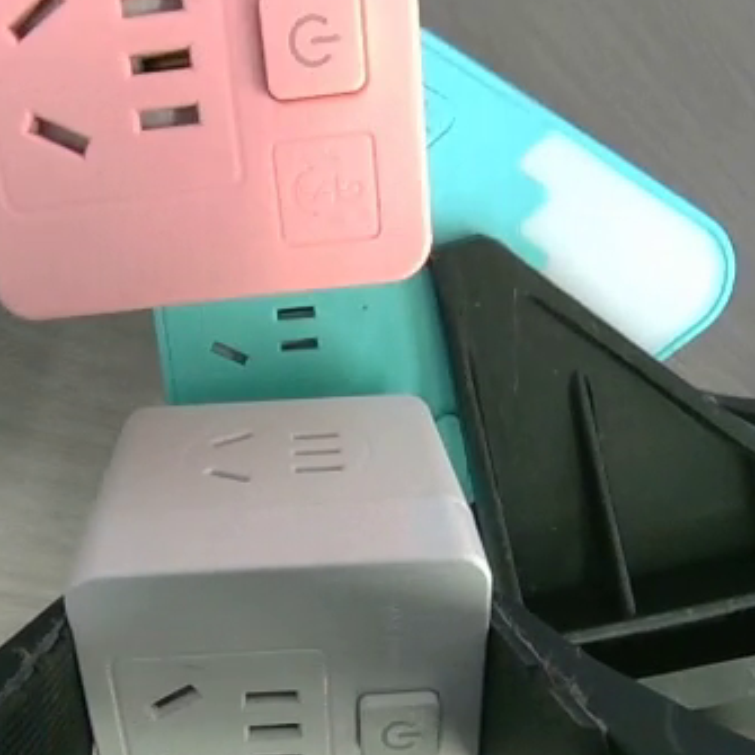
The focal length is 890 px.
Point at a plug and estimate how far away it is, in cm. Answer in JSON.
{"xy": [280, 589], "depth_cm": 12.3}
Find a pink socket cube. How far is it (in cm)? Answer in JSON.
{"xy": [185, 131], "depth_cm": 11.7}
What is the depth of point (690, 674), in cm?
17.5
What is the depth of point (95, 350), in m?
0.28
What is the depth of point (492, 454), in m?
0.18
